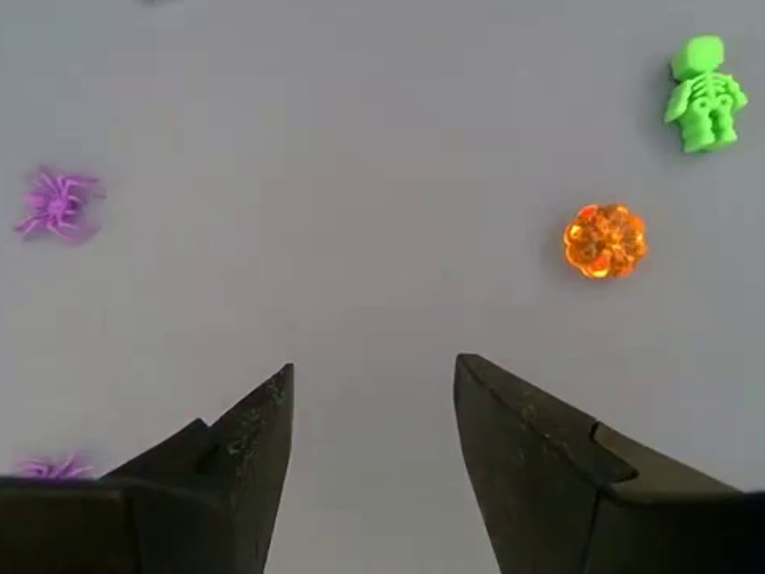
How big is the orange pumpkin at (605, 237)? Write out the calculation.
True span ≈ 2.3 cm
Edges: (605, 204), (605, 278)
Span in the image = 278 - 204 = 74 px
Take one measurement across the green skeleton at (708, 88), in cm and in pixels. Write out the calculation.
True span ≈ 3.6 cm
Edges: (701, 152), (714, 35)
Span in the image = √((714 - 701)² + (152 - 35)²) = 118 px
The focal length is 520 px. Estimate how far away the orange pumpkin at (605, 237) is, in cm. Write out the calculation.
Distance = focal length · true span / span in the image = 520 · 2.3 / 74 = 16.2 cm
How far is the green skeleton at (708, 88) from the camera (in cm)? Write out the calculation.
Distance = focal length · true span / span in the image = 520 · 3.6 / 118 = 15.9 cm
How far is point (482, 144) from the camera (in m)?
0.17
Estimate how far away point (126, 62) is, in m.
0.18
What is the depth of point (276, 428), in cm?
8.5
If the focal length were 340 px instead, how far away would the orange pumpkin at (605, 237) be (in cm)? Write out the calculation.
Distance = focal length · true span / span in the image = 340 · 2.3 / 74 = 10.6 cm
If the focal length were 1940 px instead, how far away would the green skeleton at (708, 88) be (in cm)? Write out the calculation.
Distance = focal length · true span / span in the image = 1940 · 3.6 / 118 = 59.2 cm
